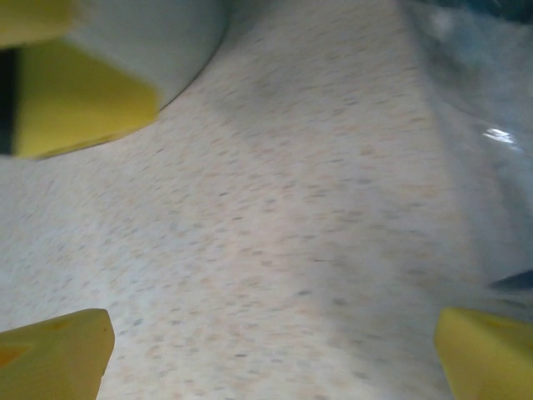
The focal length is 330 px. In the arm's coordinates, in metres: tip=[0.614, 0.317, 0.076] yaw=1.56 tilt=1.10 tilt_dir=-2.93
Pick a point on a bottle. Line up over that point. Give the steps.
Bottle: pixel (479, 125)
Going straight down, the gripper lands at: (327, 354)
Offset right in the image ≈ 0.087 m
Offset up in the image ≈ 0.093 m
Image right, in the arm's axes = (cos(yaw), sin(yaw)) = (cos(1.56), sin(1.56)) = (0.011, 1.000)
Image up, in the arm's axes = (-sin(yaw), cos(yaw)) = (-1.000, 0.011)
Move = offset right * image right + offset up * image up = 0.087 * (0.011, 1.000) + 0.093 * (-1.000, 0.011) = (-0.092, 0.088) m
Target = tip + move = (0.614, 0.317) + (-0.092, 0.088) = (0.522, 0.405) m
Distance to move = sqrt((-0.092)^2 + 0.088^2) = 0.127 m
Already lined up (within 0.02 m)? 0.127 >= 0.02, so no
